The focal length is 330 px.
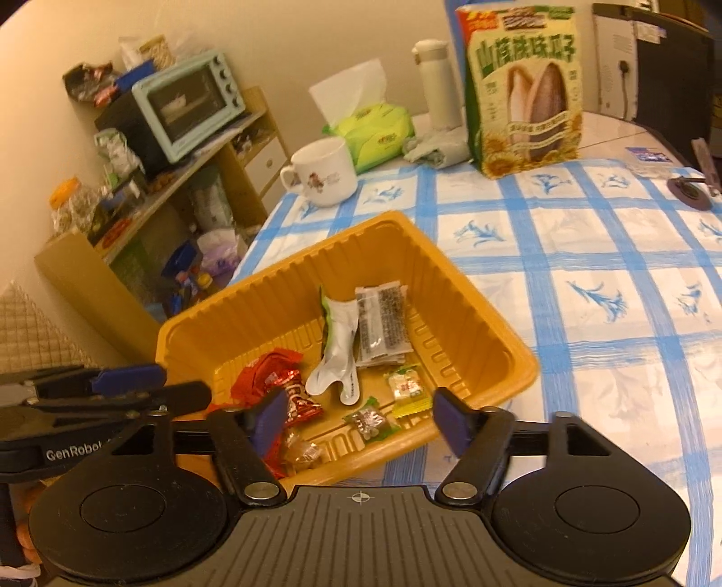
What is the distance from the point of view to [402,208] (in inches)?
16.99

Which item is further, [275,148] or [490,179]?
[275,148]

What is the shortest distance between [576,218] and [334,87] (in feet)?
1.353

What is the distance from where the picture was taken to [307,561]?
0.040 meters

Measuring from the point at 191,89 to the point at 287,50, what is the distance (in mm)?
361

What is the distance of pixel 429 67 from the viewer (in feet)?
1.632

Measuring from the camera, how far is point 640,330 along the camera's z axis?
0.735 feet

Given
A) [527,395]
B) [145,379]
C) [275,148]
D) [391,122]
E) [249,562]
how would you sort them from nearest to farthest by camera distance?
[249,562] → [145,379] → [527,395] → [391,122] → [275,148]

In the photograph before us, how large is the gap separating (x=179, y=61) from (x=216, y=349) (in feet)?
3.600

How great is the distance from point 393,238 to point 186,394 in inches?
8.89

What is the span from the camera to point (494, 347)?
205 millimetres

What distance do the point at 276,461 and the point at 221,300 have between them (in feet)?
0.526

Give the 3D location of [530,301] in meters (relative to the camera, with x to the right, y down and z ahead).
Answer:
(0.156, -0.010, 0.282)

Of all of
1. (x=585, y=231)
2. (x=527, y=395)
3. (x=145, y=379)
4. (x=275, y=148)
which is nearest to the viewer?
(x=145, y=379)

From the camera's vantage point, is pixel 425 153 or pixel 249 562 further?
pixel 425 153

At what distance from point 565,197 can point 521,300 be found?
199mm

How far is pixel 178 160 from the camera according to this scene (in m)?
0.851

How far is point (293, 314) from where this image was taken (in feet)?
1.095

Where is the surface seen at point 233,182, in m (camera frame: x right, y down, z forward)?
(-0.433, -0.445, 1.036)

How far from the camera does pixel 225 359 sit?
337 mm

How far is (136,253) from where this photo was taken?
3.226 feet

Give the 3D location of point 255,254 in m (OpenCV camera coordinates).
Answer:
(-0.150, -0.082, 0.462)

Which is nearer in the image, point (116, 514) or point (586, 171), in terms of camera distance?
point (116, 514)
